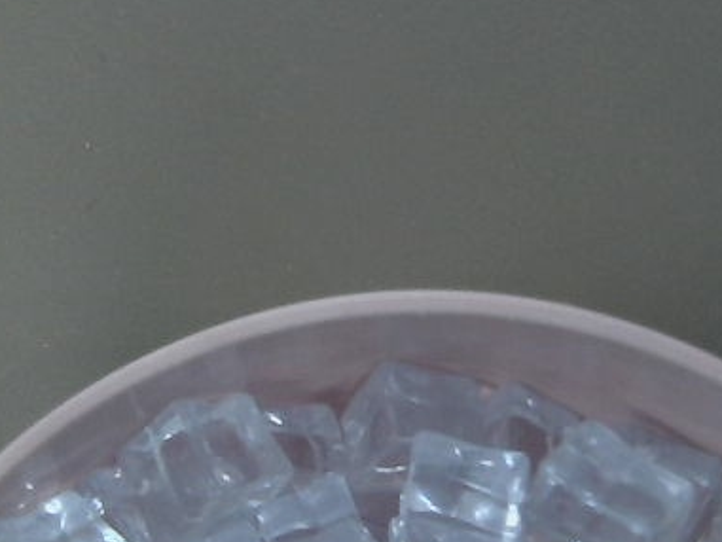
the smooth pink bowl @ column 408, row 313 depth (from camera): 13.9 cm.
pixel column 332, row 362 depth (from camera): 17.7 cm.
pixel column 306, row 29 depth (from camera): 24.0 cm.
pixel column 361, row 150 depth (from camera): 23.9 cm.
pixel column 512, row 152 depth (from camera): 23.7 cm.
